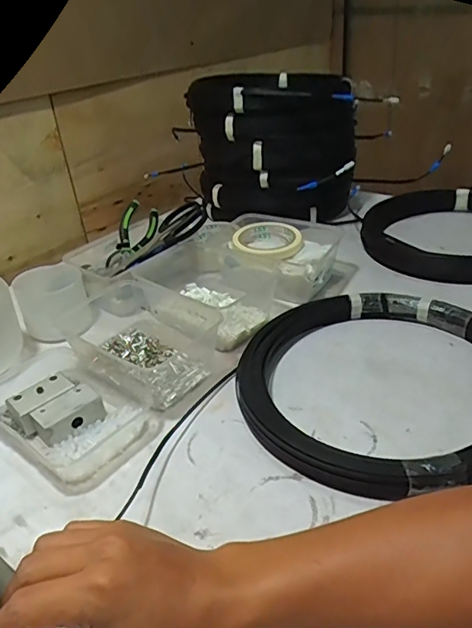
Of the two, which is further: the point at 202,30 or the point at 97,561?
the point at 202,30

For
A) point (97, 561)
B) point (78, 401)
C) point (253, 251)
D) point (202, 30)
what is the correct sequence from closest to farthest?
point (97, 561) < point (78, 401) < point (253, 251) < point (202, 30)

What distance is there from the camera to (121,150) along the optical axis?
41.90 inches

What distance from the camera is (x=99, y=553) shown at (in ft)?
0.917

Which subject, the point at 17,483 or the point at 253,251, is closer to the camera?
the point at 17,483

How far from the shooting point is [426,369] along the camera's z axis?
0.537 m

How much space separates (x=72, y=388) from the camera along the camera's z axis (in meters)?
0.513

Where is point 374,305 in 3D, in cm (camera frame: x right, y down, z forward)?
(17.0, -1.1, 61.1)

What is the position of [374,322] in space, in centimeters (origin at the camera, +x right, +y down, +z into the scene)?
(17.1, 1.1, 61.7)

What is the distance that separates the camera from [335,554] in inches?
11.94

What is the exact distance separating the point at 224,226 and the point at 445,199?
1.281 ft

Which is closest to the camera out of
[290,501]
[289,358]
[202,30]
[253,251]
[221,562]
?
[221,562]

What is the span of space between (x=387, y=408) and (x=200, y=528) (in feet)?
0.695

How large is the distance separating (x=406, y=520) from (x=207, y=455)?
0.673ft

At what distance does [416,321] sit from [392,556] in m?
0.364

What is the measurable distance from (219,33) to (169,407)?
99.4 cm

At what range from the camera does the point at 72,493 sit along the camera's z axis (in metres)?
0.444

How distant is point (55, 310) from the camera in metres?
0.655

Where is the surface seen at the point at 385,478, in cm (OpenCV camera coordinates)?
(11.9, 13.1, 39.4)

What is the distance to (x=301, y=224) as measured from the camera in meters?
0.722

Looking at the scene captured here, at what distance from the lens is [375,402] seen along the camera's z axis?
1.639ft

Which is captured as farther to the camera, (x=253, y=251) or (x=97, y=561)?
(x=253, y=251)

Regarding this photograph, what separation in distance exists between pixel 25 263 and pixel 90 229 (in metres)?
0.151
